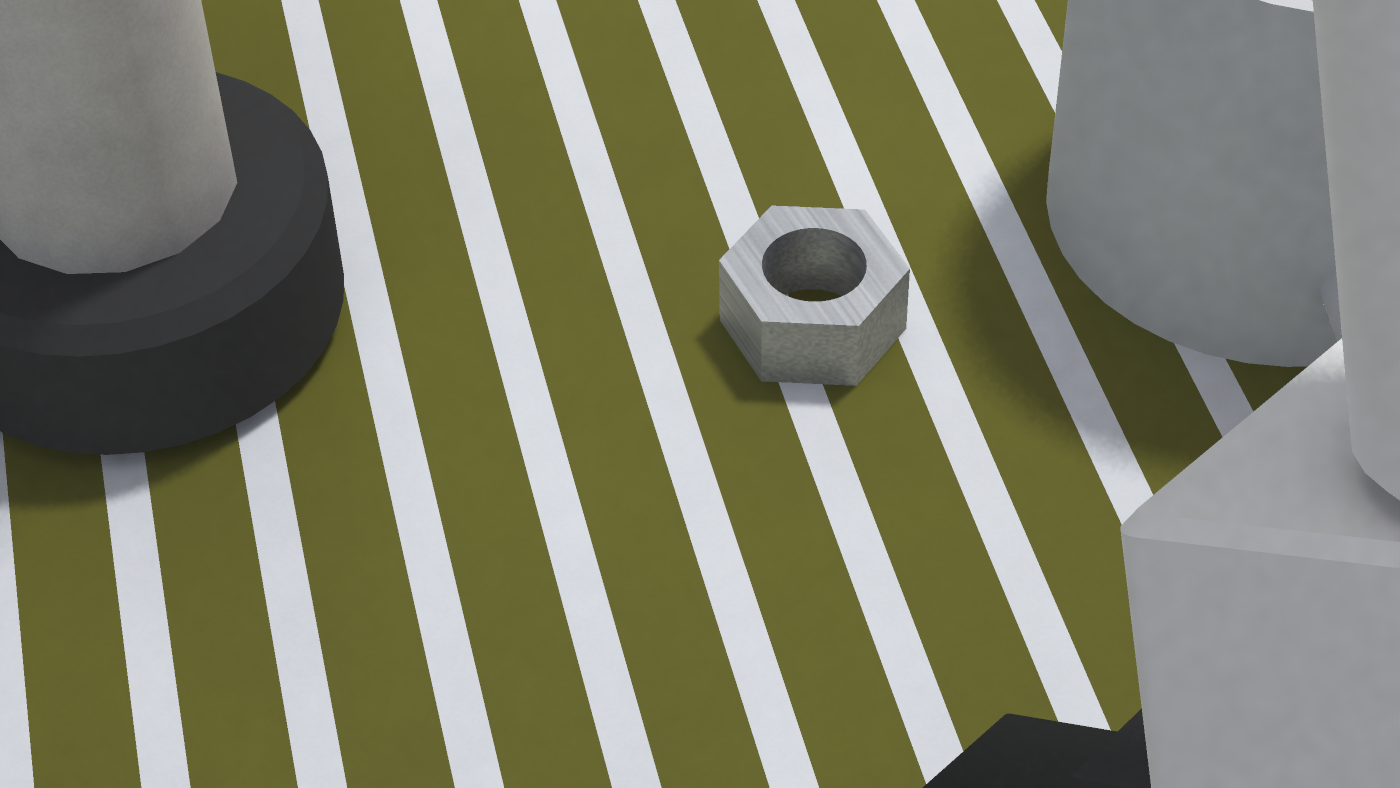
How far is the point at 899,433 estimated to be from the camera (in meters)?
0.50

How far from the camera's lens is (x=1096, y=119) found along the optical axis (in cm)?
49.5

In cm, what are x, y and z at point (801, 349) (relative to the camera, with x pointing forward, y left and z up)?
(49.9, -1.9, 0.9)

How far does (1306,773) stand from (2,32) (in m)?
0.29

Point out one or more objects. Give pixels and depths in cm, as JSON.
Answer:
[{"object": "nut", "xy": [818, 263], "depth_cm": 51.9}]

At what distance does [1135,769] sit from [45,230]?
10.79 inches

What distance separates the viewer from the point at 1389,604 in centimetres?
21.6

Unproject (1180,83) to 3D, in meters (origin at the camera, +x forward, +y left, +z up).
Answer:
(0.469, -0.086, 0.056)

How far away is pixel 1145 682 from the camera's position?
0.768 ft

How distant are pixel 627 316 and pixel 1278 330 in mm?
127

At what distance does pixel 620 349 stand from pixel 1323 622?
302 mm

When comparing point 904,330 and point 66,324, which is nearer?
point 66,324

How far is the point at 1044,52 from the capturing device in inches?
22.55

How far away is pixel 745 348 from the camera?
0.51 meters

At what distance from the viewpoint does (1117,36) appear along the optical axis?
477 millimetres

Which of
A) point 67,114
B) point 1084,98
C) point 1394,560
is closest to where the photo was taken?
point 1394,560

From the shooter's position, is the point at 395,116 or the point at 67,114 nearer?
the point at 67,114

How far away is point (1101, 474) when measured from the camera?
0.49 metres
